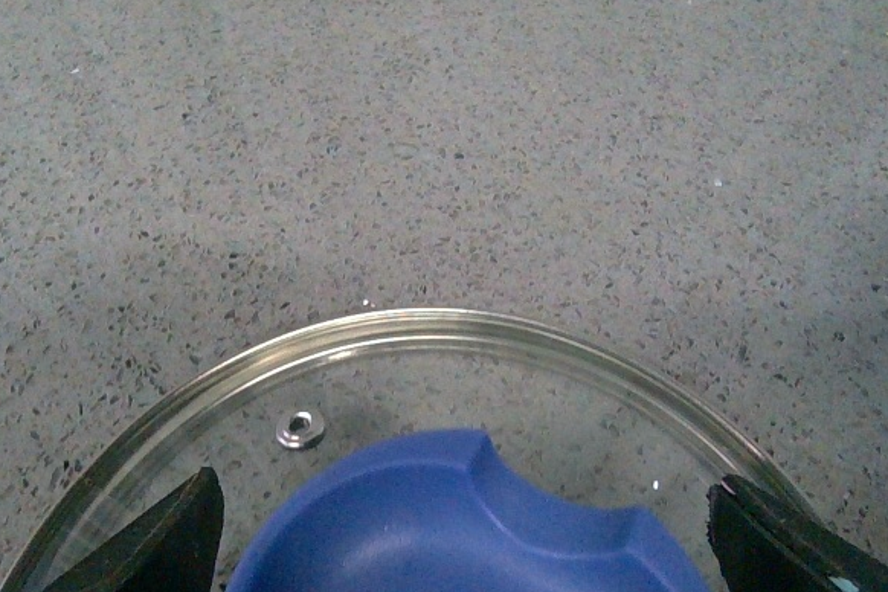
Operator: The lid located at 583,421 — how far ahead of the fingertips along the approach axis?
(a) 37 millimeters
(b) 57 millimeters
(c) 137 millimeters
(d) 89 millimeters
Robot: a
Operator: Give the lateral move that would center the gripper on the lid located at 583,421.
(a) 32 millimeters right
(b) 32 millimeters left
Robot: a
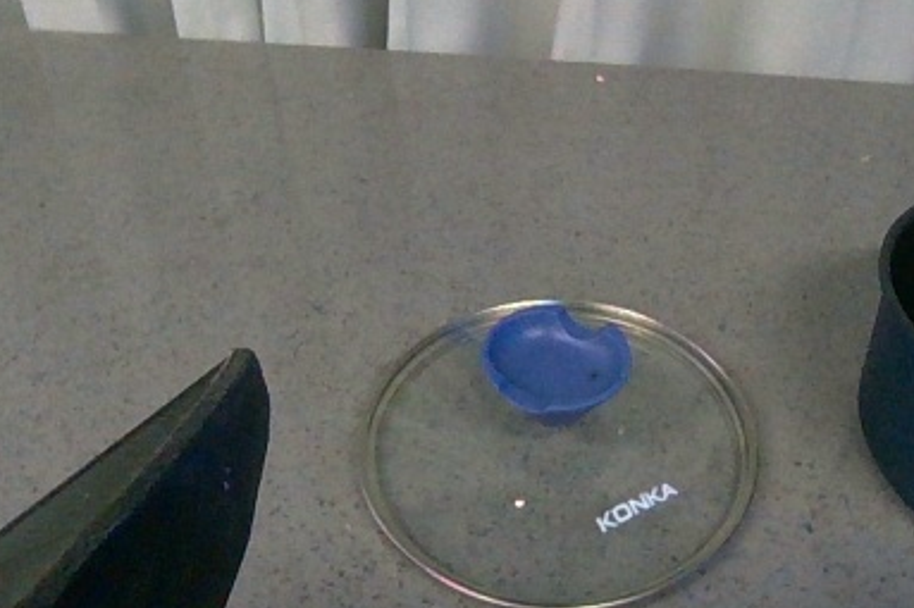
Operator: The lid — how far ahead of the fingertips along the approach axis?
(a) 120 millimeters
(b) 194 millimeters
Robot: b
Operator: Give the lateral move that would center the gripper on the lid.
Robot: 17 millimeters left.
